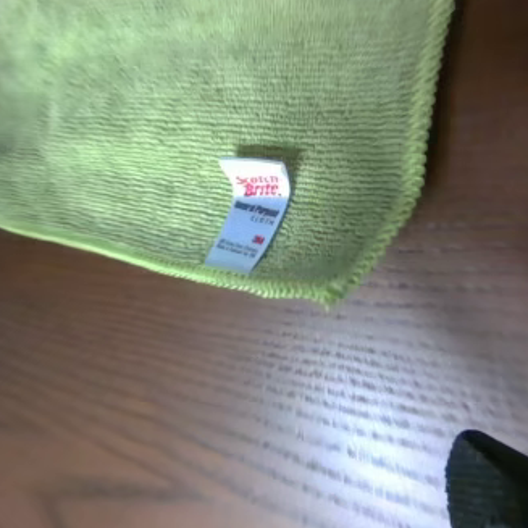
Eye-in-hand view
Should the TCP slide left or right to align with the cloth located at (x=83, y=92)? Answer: left
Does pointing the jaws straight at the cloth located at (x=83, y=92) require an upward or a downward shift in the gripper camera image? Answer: up
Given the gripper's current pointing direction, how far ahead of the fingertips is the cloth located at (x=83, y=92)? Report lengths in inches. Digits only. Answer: 5.7
